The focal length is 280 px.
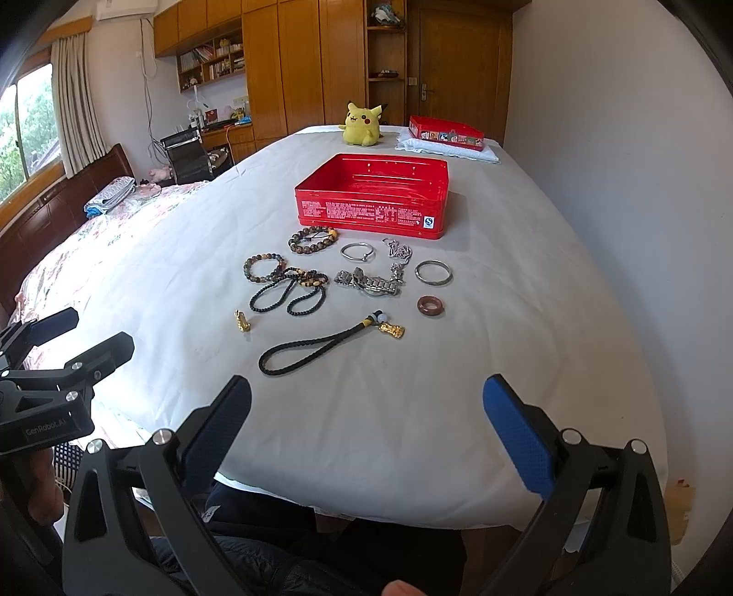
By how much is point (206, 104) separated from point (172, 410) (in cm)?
376.8

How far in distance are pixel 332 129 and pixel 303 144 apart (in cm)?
32.6

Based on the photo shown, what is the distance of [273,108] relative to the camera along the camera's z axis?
2.013 metres

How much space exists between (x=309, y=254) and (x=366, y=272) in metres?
0.096

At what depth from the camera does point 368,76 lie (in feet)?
5.777

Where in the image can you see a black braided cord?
(316, 350)

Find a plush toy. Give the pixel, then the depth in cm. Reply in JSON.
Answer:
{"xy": [362, 123], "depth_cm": 80.7}

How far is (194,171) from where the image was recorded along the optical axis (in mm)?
2050

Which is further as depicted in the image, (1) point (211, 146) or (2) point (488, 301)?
(1) point (211, 146)

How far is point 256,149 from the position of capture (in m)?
2.321

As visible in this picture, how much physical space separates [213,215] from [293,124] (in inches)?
84.41

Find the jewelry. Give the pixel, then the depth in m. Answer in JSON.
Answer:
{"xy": [339, 279], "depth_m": 0.353}

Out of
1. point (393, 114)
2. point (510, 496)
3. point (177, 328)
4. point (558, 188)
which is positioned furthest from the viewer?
point (393, 114)

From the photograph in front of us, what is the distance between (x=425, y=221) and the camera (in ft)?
1.352

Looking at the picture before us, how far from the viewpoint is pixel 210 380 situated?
9.88 inches

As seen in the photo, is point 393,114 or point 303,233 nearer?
point 303,233

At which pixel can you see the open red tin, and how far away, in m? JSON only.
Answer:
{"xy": [371, 215], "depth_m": 0.428}

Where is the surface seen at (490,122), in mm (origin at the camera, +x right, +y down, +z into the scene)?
(1262, -1840, 2277)

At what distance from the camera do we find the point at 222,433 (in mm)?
81

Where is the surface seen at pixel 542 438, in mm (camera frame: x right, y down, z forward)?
(52, 41, 65)

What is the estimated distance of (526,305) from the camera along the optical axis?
324 millimetres
